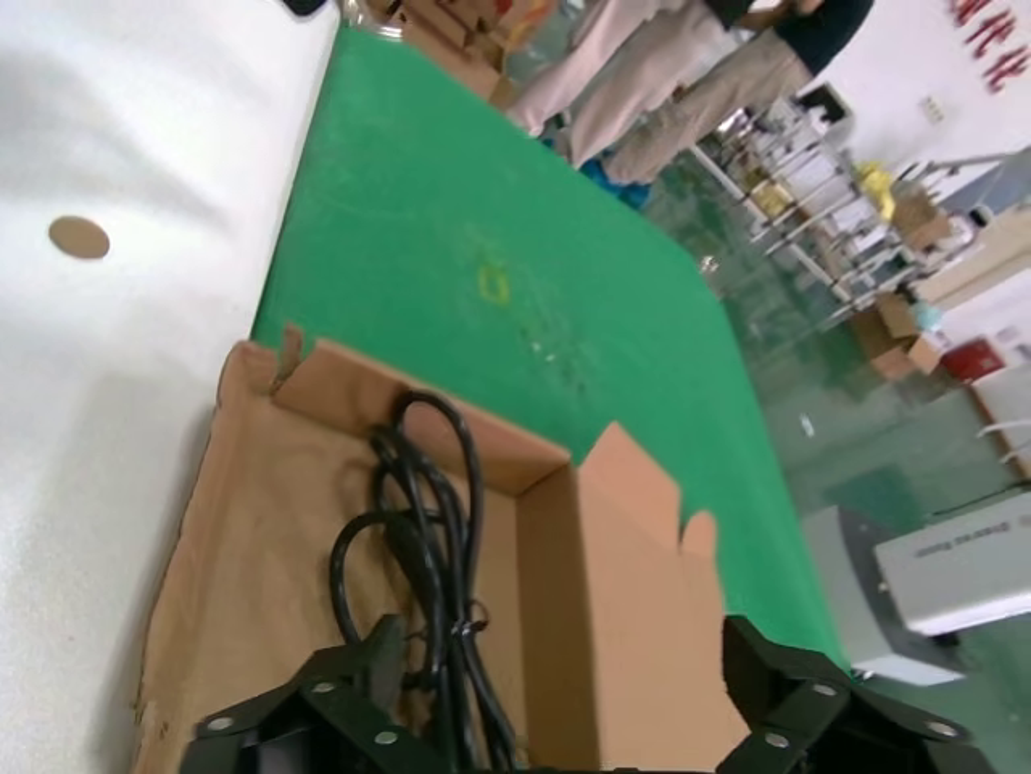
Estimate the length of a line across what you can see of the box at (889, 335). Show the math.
Actual size: about 59.8 cm
Opposite edges: (871, 308), (914, 371)
Size in the image = sqrt((914 - 871)^2 + (371 - 308)^2) = 76 px
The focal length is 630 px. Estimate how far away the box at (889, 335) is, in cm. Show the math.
Distance from the camera = focal length * actual size / size in the image = 630 * 59.8 / 76 = 495.7 cm
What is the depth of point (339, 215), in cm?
44.7
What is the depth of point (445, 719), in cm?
27.0
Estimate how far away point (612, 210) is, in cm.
79.4
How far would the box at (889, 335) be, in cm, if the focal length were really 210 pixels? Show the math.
Distance from the camera = focal length * actual size / size in the image = 210 * 59.8 / 76 = 165.2 cm
